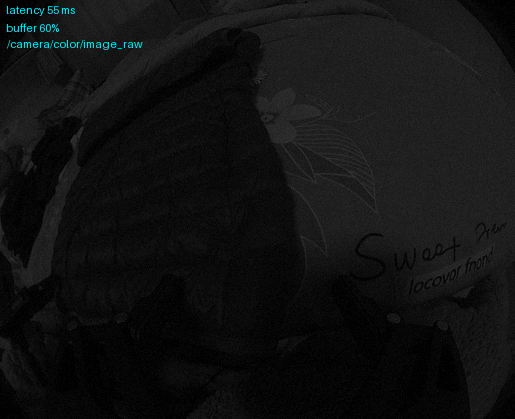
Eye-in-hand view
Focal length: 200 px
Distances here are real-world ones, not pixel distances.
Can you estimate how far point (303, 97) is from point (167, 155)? 141 millimeters
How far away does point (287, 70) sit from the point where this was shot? 201 millimeters
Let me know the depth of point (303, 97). 165 millimeters
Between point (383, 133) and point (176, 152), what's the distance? 174 millimeters
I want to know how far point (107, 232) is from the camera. 135 millimeters
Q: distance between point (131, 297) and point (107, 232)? 68 millimeters
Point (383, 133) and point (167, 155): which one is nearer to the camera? point (383, 133)
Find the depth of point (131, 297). 105 millimeters
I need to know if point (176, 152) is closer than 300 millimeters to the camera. yep
